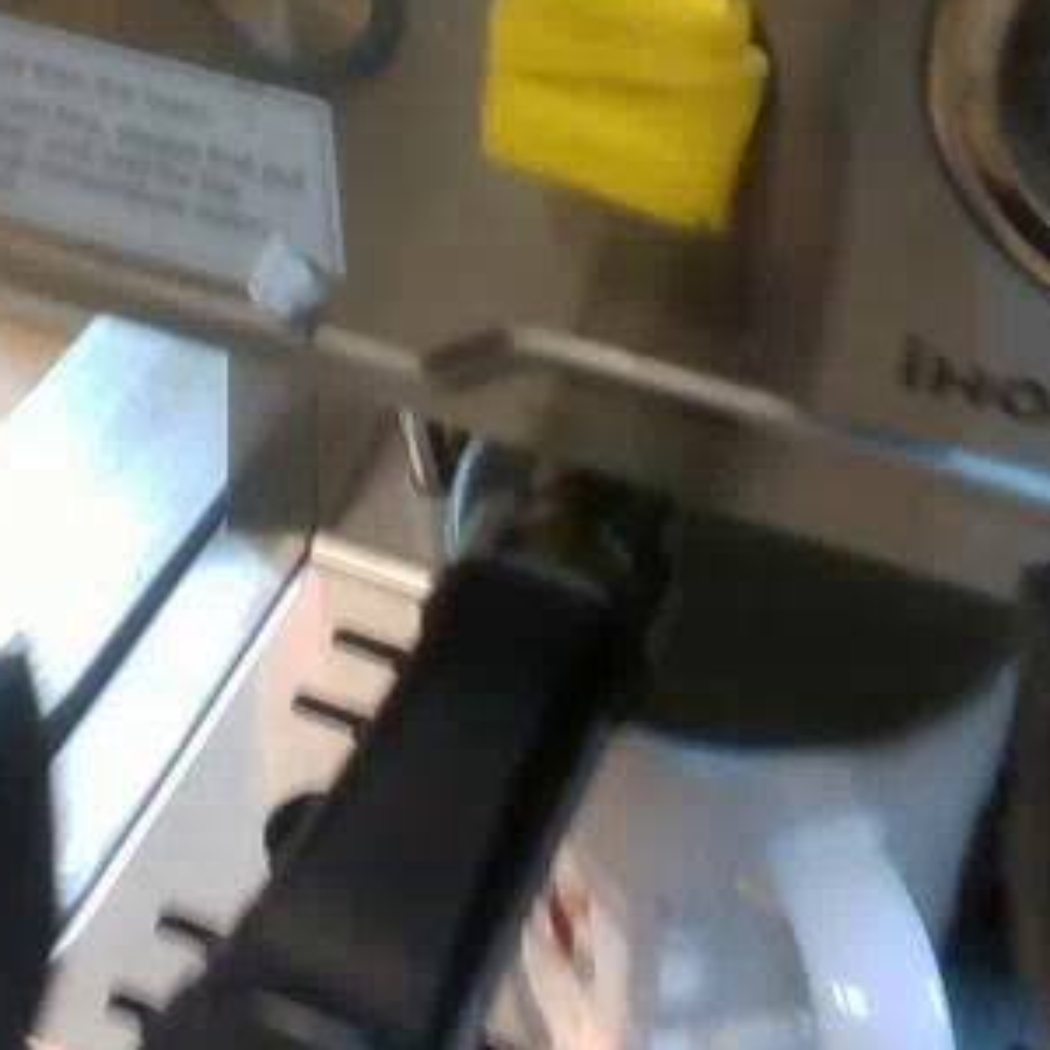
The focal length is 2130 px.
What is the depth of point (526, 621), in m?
0.22
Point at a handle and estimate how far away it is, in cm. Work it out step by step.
Pixel: (355, 971)
Edge pixels: (347, 770), (533, 889)
Span in the image = sqrt((533 - 347)^2 + (889 - 770)^2) = 221 px
True span: about 2.1 cm
Depth = focal length * true span / span in the image = 2130 * 2.1 / 221 = 20.2 cm
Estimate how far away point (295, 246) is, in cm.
19.9
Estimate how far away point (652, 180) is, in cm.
17.0
